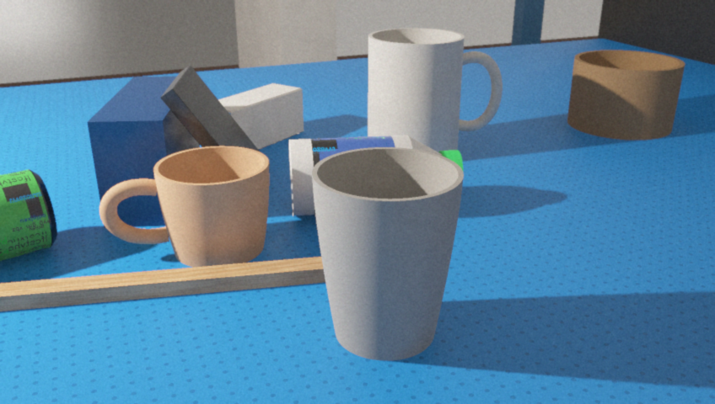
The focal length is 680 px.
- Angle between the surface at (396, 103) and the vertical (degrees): 0°
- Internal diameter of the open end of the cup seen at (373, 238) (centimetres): 6.8 cm
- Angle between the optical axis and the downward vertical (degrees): 67°
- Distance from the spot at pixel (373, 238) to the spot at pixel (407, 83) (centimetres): 29.1 cm
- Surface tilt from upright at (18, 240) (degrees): 16°
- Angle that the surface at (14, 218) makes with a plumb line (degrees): 16°
